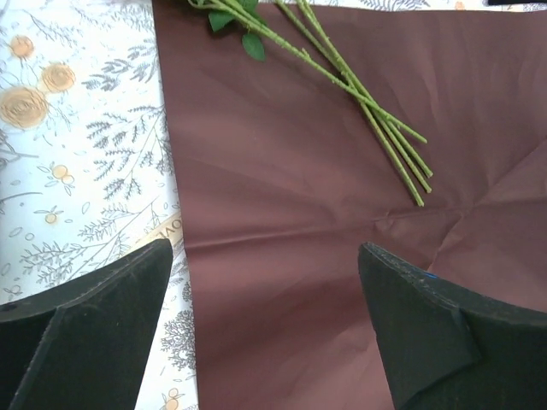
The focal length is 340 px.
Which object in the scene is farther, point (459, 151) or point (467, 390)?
point (459, 151)

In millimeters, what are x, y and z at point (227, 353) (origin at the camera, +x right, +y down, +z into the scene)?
(-38, 142, 326)

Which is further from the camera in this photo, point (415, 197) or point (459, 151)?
point (459, 151)

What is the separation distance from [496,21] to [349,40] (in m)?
0.253

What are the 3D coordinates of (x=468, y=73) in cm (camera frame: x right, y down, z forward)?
(27.7, -18.4, 45.3)

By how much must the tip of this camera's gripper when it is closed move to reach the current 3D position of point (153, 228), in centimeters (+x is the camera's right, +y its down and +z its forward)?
(-10.6, 0.1, 16.8)

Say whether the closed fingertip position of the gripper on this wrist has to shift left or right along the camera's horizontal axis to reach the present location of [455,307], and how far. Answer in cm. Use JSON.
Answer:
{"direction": "right", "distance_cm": 4.5}

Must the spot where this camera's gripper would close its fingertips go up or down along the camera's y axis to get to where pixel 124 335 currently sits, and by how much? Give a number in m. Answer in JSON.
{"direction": "down", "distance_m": 0.021}

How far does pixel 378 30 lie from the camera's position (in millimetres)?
416

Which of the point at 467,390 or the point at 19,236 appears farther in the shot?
the point at 19,236

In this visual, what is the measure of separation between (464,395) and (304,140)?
321mm

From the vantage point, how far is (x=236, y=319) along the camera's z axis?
1.088 feet

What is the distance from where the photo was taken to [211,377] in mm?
320

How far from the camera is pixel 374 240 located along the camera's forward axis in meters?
0.386

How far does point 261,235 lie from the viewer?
34.8 cm

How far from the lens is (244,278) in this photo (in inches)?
13.30

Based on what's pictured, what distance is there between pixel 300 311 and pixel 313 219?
9.9 centimetres

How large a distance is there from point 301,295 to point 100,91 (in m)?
0.283

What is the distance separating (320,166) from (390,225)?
11.1 centimetres

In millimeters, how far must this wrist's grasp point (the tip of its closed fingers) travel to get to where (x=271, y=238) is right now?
201

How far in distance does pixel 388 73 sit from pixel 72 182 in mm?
375

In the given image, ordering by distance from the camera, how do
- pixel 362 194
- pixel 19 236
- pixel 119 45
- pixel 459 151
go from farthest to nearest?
pixel 459 151 → pixel 362 194 → pixel 119 45 → pixel 19 236

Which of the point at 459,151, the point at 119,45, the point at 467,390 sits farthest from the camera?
the point at 459,151

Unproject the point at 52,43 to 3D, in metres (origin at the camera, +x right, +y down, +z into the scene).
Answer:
(-0.199, -0.153, 0.307)

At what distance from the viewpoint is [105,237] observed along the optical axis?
30.5 cm

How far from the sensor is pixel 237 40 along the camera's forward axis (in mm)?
359

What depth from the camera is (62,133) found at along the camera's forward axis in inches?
11.90
